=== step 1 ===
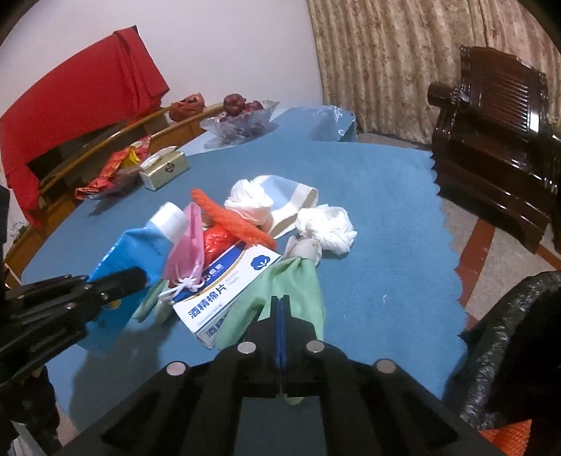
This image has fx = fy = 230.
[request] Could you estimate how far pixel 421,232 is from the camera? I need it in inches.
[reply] 9.0
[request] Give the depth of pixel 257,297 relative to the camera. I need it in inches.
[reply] 6.0
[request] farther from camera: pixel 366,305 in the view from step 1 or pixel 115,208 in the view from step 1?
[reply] pixel 115,208 in the view from step 1
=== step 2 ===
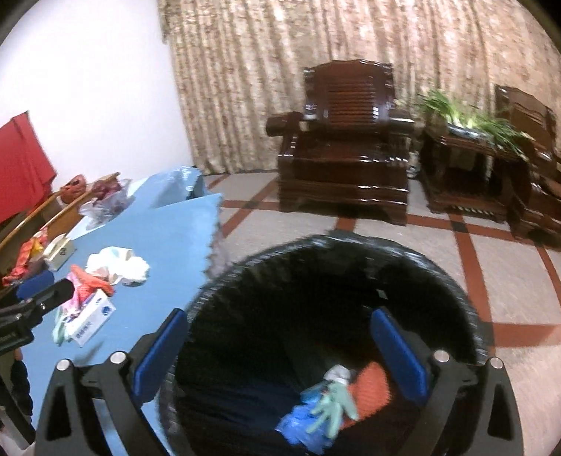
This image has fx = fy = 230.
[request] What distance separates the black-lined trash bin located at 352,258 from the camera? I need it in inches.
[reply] 11.3
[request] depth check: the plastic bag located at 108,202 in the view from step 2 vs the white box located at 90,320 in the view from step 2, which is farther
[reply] plastic bag
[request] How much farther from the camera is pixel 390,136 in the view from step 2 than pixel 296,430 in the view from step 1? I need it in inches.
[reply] 36.5
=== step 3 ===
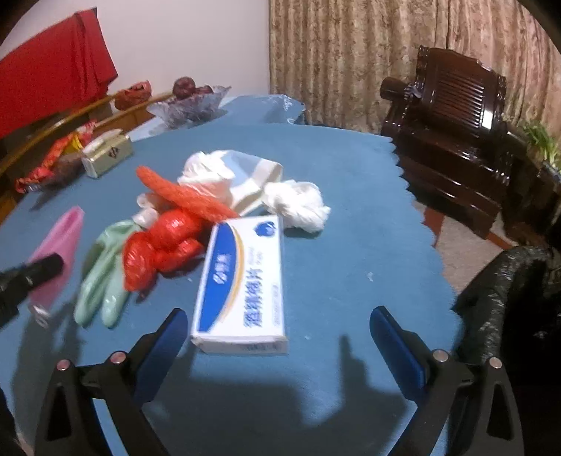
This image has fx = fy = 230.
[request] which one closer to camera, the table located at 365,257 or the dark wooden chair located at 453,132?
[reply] table
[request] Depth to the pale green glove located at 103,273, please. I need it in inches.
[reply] 6.1
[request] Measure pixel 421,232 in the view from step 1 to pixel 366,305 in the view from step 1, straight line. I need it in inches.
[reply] 4.8
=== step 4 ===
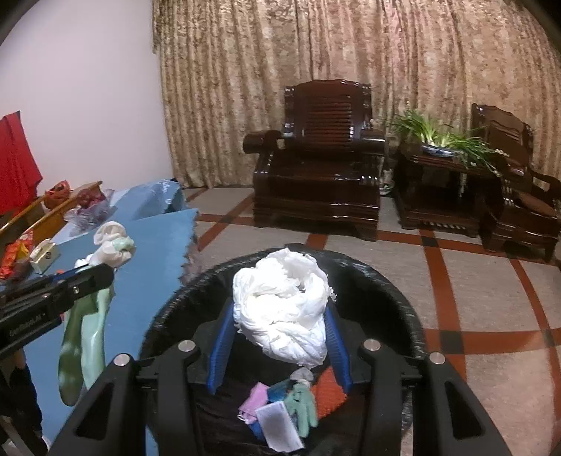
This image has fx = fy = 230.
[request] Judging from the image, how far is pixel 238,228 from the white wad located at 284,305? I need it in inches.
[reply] 59.1
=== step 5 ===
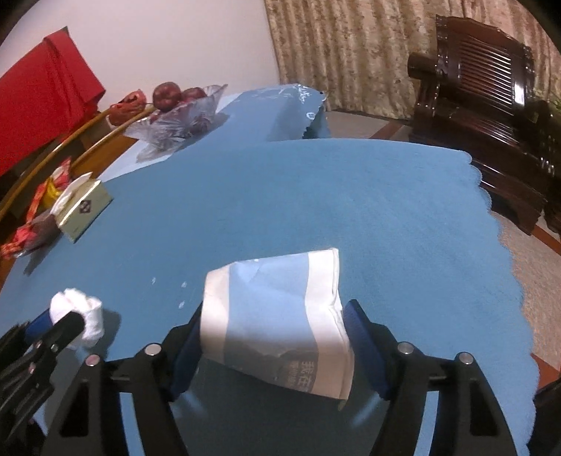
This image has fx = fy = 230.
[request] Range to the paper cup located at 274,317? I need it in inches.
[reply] 3.7
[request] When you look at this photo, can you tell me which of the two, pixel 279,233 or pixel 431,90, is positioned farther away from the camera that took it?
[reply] pixel 431,90
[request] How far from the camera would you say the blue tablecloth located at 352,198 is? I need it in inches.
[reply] 7.8
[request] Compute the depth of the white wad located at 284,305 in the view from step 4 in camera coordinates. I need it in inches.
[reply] 4.1
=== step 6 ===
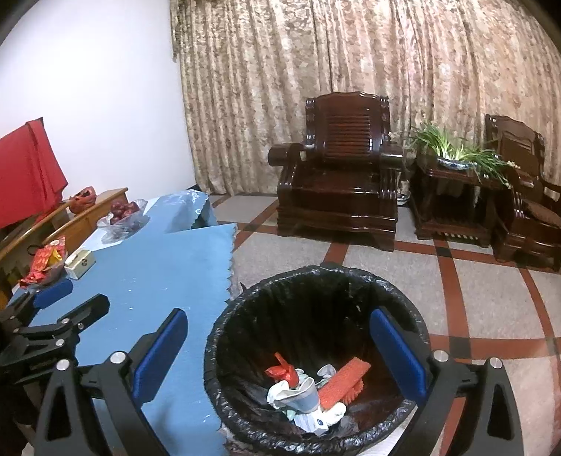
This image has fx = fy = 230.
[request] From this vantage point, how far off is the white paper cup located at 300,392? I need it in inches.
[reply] 12.8
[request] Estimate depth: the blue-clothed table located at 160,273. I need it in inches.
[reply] 21.2
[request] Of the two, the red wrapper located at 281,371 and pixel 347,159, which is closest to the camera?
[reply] red wrapper located at 281,371
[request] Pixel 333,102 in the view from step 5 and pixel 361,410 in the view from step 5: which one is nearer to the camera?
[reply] pixel 361,410 in the view from step 5
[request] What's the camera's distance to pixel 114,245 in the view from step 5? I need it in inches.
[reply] 9.4
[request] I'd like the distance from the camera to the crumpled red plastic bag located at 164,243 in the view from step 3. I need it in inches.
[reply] 6.4
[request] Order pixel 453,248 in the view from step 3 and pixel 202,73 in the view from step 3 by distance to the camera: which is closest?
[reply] pixel 453,248 in the view from step 3
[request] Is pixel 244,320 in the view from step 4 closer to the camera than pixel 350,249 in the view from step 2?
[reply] Yes
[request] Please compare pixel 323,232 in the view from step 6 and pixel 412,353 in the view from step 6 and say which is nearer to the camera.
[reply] pixel 412,353 in the view from step 6
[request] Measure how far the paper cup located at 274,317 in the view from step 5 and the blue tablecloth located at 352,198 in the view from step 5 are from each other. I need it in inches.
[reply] 5.6
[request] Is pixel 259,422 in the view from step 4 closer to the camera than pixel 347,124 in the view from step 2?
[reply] Yes
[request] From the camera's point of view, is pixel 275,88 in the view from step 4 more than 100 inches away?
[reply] No
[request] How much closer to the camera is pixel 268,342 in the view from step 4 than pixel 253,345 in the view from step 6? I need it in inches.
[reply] 11.6
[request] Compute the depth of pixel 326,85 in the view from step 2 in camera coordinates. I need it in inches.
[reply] 59.0
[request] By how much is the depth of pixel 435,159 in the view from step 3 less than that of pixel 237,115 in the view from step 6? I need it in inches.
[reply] 50.2
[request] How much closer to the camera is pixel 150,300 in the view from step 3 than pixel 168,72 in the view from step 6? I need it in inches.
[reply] 72.8
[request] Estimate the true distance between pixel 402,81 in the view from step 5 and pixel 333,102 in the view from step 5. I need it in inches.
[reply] 27.7
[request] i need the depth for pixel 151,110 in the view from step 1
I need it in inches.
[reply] 41.2
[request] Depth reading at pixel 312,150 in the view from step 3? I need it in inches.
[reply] 13.8
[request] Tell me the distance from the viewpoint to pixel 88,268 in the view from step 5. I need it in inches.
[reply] 8.7
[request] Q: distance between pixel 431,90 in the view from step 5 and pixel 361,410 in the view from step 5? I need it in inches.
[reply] 46.7
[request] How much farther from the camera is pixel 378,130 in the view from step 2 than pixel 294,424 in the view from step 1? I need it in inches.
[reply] 52.4
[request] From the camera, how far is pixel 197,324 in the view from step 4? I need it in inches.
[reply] 11.9
